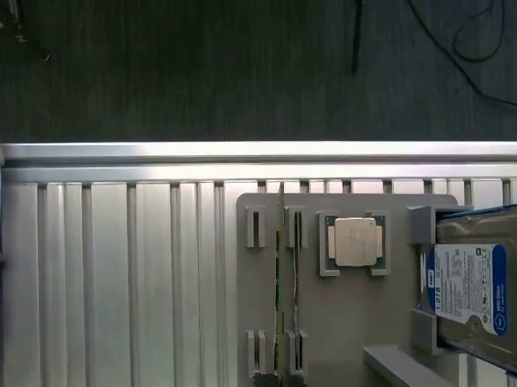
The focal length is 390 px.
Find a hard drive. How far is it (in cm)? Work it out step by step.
Position in the image: (496, 289)
Edge pixels: (499, 209), (499, 365)
Apparent size = 365 - 209 = 156 px
Real size: about 10.2 cm
Depth = focal length * real size / apparent size = 390 * 10.2 / 156 = 25.5 cm
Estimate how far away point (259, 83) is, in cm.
120.7
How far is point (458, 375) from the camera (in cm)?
36.5
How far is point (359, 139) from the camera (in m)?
1.226
